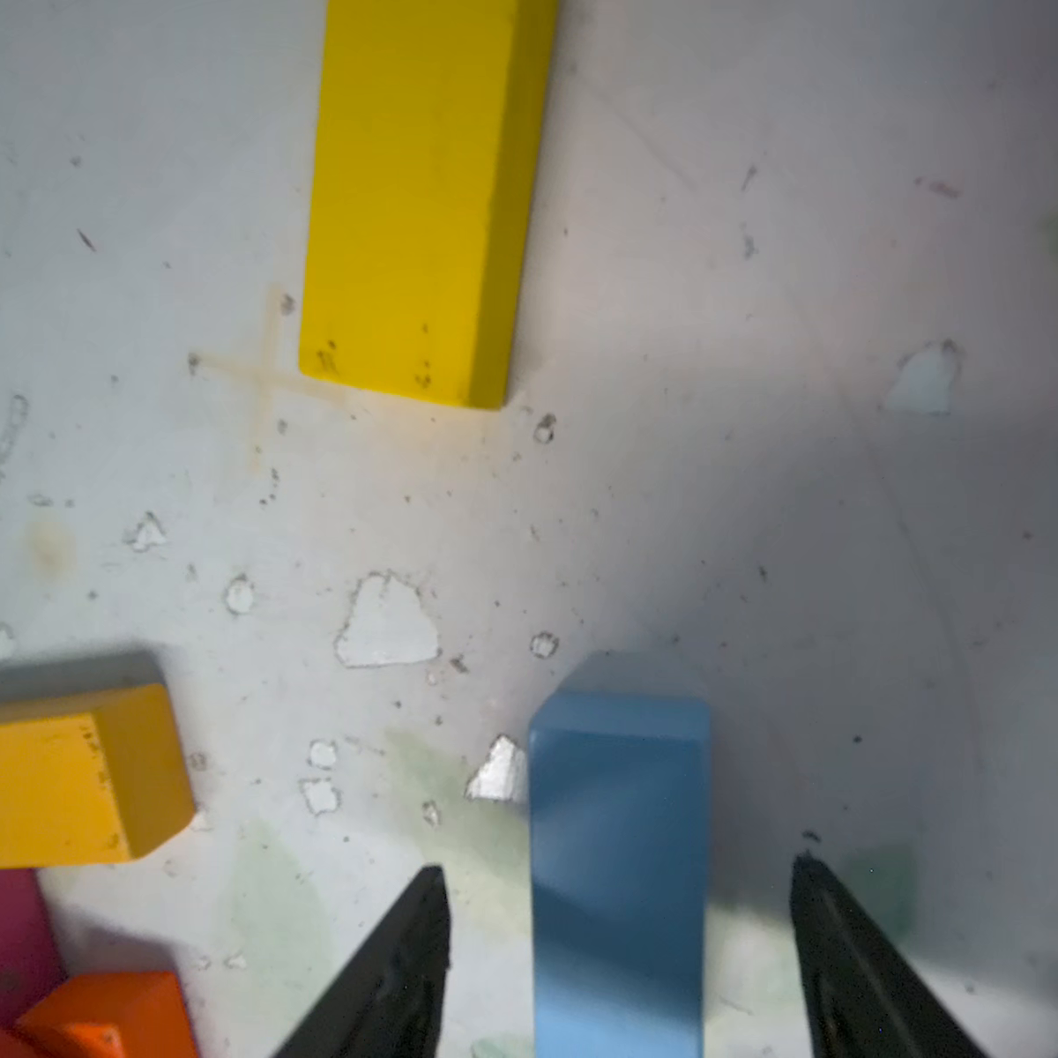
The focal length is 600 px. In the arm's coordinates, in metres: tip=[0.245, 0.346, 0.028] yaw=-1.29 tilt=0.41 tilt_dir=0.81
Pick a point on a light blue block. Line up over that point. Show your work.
Light blue block: pixel (615, 804)
Where the gripper would land: (606, 877)
Error right in the picture ≈ 0.003 m
Error up in the picture ≈ 0.013 m
Picture right, in the arm's axes = (cos(yaw), sin(yaw)) = (cos(-1.29), sin(-1.29)) = (0.277, -0.961)
Picture up, in the arm's axes = (-sin(yaw), cos(yaw)) = (0.961, 0.277)
Move = error right * picture right + error up * picture up = 0.003 * (0.277, -0.961) + 0.013 * (0.961, 0.277) = (0.013, 0.001) m
New position = tip + move = (0.245, 0.346) + (0.013, 0.001) = (0.258, 0.347) m
Distance to move = sqrt(0.013^2 + 0.001^2) = 0.013 m
Lined up already (within 0.02 m)? 0.013 < 0.02, so yes
